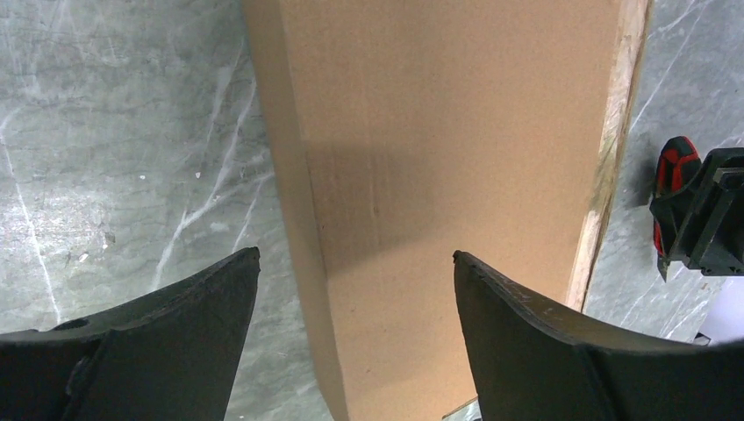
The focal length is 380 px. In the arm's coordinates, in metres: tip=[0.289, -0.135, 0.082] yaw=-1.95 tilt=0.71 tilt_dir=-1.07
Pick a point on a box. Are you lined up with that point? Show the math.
Box: at (439, 131)
Going straight down, the gripper lands at: (347, 249)
Gap right in the image ≈ 0.041 m
Gap up in the image ≈ 0.046 m
Image right, in the arm's axes = (cos(yaw), sin(yaw)) = (cos(-1.95), sin(-1.95)) = (-0.370, -0.929)
Image up, in the arm's axes = (-sin(yaw), cos(yaw)) = (0.929, -0.370)
Move = gap right × image right + gap up × image up = 0.041 × (-0.370, -0.929) + 0.046 × (0.929, -0.370) = (0.028, -0.055) m
Goal = tip + move = (0.289, -0.135) + (0.028, -0.055) = (0.317, -0.190) m
Distance to move = √(0.028² + (-0.055)²) = 0.062 m
Lined up (within 0.02 m)? 0.062 ≥ 0.02, so no
